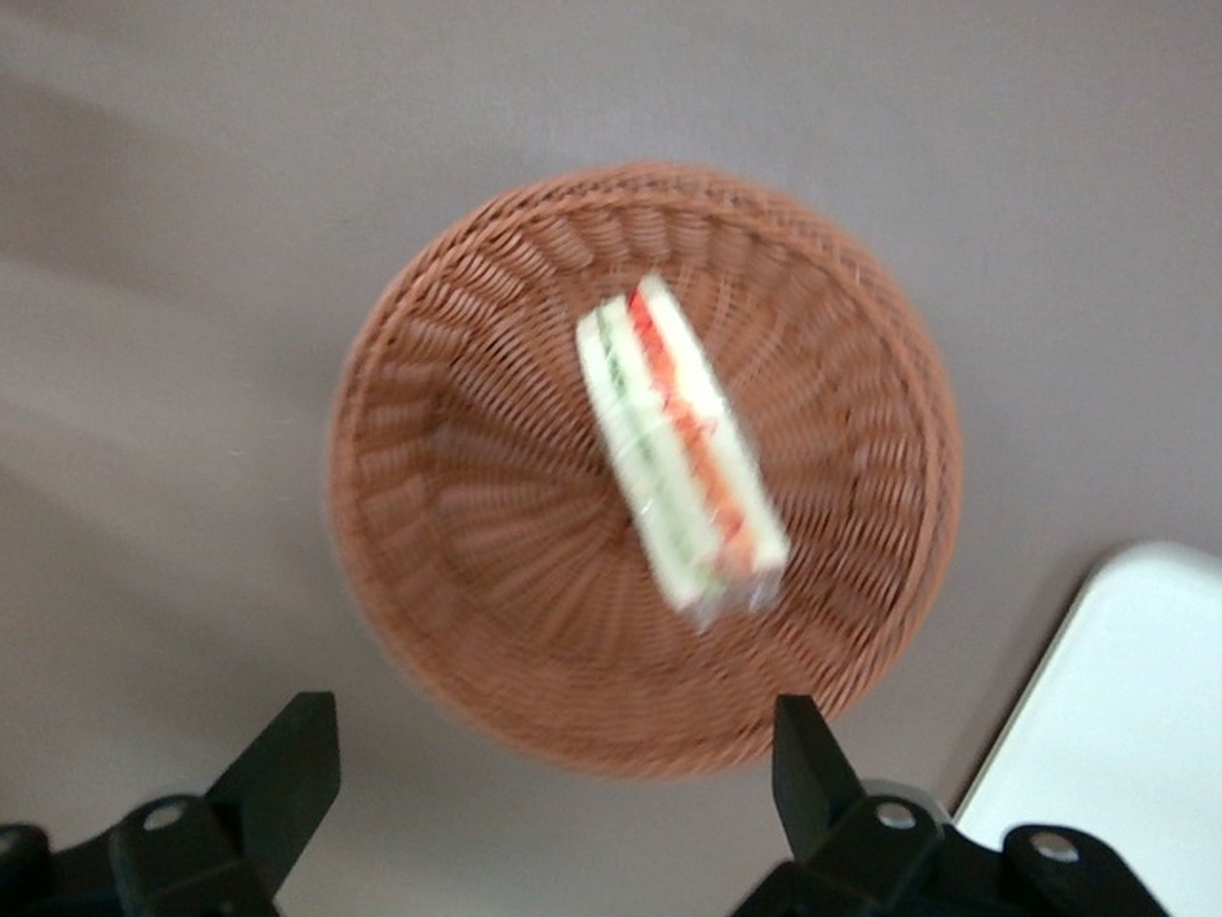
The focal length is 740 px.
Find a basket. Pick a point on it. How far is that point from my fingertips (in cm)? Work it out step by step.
Where the fingertips would meet: at (561, 706), depth ≈ 16.3 cm
Basket: at (440, 553), depth ≈ 39.4 cm
Forward = object depth − fingertip depth = 39.4 − 16.3 = 23.1 cm
Right of the fingertips ≈ -8.2 cm
Down from the fingertips ≈ -0.7 cm
Total distance = √(forward² + right² + down²) = √(23.1² + (-8.2)² + (-0.7)²) = 24.5 cm
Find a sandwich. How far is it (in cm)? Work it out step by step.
Pixel: (680, 447)
Opposite edges: (617, 477), (738, 426)
Apparent span = √((738 − 617)² + (477 − 426)²) = 131 px
True span ≈ 5.5 cm
Depth = focal length × true span ÷ apparent span = 740 × 5.5 ÷ 131 = 31.1 cm
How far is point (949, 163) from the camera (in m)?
0.353
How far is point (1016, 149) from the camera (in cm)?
35.0
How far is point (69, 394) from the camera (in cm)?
39.8
